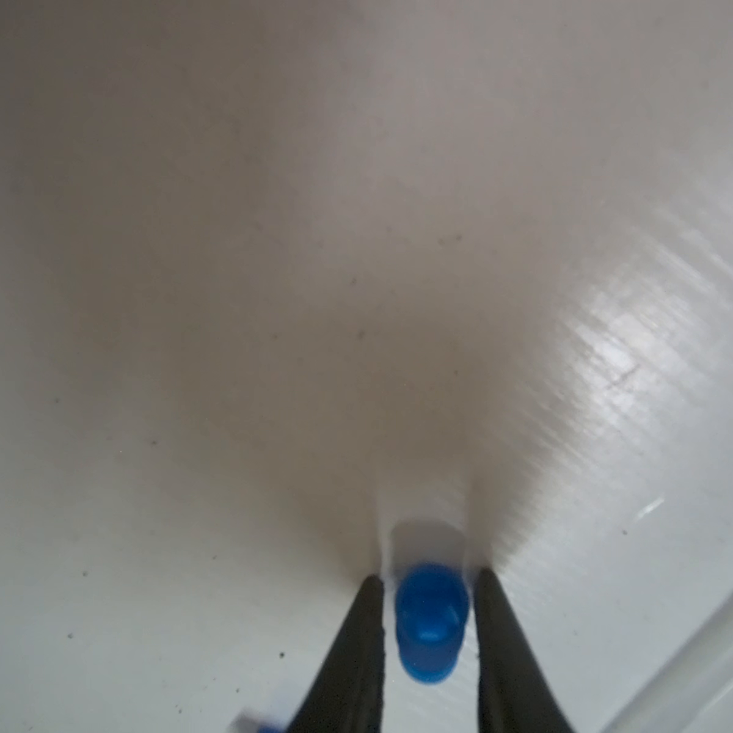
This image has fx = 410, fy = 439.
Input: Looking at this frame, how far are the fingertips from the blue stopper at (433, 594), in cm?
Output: 1 cm
